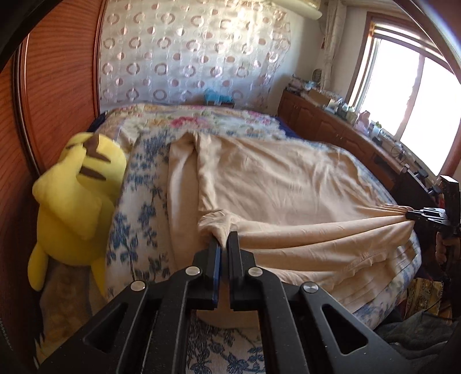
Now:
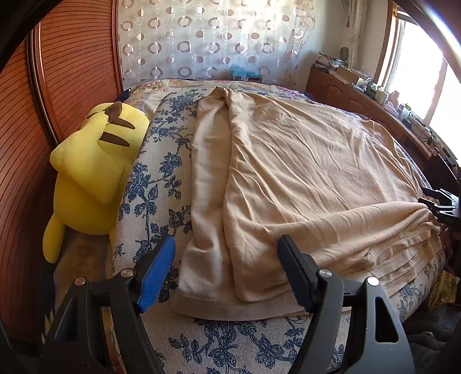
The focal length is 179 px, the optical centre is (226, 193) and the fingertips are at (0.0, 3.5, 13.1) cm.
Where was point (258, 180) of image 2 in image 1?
[221, 236]
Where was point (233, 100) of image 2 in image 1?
[202, 147]
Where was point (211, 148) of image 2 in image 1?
[181, 200]
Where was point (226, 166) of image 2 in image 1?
[194, 219]
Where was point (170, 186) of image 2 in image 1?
[147, 237]
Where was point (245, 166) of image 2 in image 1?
[209, 221]
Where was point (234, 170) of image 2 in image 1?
[200, 225]
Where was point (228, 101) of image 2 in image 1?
[197, 147]
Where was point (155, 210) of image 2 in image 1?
[137, 258]
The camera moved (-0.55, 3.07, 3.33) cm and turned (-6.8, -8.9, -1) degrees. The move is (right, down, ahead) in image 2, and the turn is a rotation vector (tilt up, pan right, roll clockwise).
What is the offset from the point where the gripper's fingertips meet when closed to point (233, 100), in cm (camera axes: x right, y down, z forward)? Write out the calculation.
Same point in image 1: (202, 147)
Lens distortion: too large to triangulate
Depth ≈ 25.7 cm
Right of the camera ≈ 1.2 cm
Down from the camera ≈ -14.9 cm
Offset = (right, down, depth) − fingertips = (1.2, -14.9, 25.7) − (0.0, 3.5, 13.1) = (1.2, -18.4, 12.6) cm
Between the fingers? no
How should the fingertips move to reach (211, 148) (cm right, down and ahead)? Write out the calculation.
Same point in image 1: (181, 200)
Lens distortion: small
Without the rotation = (181, 200) rotated by (6.8, 8.9, 1) degrees = (210, 178)
Shift in y = 178 − 148 = 30 px
Pixels from centre = 178 − 193 = -15 px
Depth = (focal length × move down − pixels from centre × move ahead) / shift = (179 × 3.07 − (-15) × 3.33) / 30 = (549.53 − (-49.95)) / 30 = 599.48 / 30 = 20.0 cm
Right of the camera ≈ -1.6 cm
Down from the camera ≈ -5.2 cm
Offset = (right, down, depth) − fingertips = (-1.6, -5.2, 20.0) − (0.0, 3.5, 13.1) = (-1.6, -8.7, 6.9) cm
Between the fingers? no
